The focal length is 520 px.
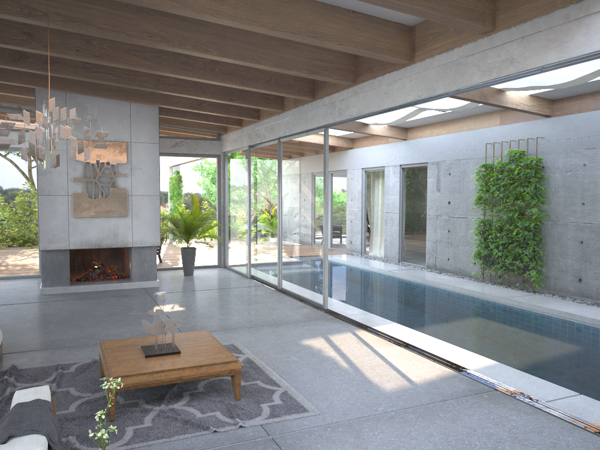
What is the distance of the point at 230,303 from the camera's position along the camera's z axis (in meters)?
8.30

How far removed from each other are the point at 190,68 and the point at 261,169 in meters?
3.59

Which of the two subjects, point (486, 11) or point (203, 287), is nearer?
point (486, 11)

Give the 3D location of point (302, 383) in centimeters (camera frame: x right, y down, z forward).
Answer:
(2, 145, 476)

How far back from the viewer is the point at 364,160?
47.8ft

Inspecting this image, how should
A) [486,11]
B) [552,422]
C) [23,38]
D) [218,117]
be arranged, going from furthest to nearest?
1. [218,117]
2. [23,38]
3. [486,11]
4. [552,422]

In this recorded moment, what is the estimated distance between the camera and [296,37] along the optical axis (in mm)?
5016

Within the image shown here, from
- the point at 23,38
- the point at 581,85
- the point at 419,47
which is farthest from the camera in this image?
the point at 581,85

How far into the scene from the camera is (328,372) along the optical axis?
5.06m

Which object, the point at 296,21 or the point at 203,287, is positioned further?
the point at 203,287

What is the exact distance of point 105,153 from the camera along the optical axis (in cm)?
924

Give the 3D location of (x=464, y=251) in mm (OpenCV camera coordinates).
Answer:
(3485, 563, 10977)

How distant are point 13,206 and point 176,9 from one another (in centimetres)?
788

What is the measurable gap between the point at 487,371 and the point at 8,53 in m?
7.16

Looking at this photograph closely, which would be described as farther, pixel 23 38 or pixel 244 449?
pixel 23 38

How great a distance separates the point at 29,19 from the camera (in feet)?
16.6

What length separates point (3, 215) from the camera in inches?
415

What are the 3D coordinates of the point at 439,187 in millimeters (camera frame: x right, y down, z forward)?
(3129, -850, 11683)

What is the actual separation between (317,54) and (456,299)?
494cm

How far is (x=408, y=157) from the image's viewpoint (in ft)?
41.6

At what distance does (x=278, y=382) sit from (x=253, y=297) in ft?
13.2

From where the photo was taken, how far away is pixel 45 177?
8899mm

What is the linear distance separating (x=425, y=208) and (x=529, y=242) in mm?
3405
